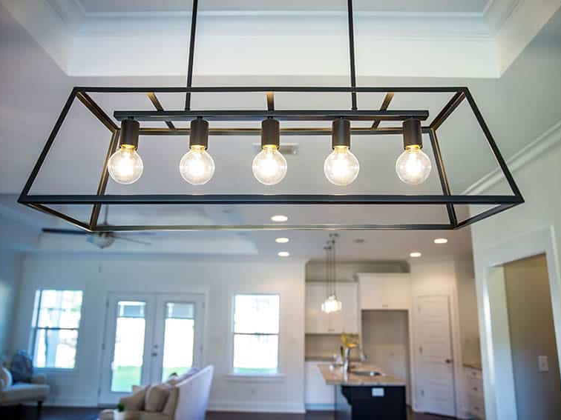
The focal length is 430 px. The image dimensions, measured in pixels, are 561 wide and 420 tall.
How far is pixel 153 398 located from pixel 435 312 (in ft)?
16.2

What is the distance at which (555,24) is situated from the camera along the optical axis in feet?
5.07

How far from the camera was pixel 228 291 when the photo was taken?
7.78m

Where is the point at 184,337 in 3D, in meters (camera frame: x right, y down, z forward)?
(-1.71, 2.27, 7.59)

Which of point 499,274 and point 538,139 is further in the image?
point 499,274

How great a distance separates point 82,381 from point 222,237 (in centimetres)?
344

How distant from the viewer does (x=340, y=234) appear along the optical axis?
5.51 metres

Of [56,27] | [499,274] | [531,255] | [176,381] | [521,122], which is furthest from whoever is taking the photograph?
[176,381]

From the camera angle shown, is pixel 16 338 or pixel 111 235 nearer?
pixel 111 235

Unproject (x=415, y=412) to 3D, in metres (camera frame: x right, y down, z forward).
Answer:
(2.29, 3.44, 7.20)

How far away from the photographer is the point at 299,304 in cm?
775

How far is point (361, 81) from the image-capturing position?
1.91 meters

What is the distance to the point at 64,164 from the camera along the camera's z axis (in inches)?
128

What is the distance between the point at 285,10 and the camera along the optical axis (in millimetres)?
1863

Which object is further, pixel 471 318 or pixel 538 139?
pixel 471 318

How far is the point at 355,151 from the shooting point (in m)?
2.78

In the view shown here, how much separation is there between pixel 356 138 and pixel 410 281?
5949 mm

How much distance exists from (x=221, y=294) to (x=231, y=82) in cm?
628

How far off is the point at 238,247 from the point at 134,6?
5.95 metres

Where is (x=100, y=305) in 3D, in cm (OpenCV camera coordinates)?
(-322, 172, 764)

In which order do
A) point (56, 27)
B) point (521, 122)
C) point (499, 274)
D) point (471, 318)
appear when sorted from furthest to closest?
point (471, 318), point (499, 274), point (521, 122), point (56, 27)

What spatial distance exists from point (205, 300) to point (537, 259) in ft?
18.7

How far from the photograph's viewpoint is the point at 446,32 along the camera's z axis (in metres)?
1.92
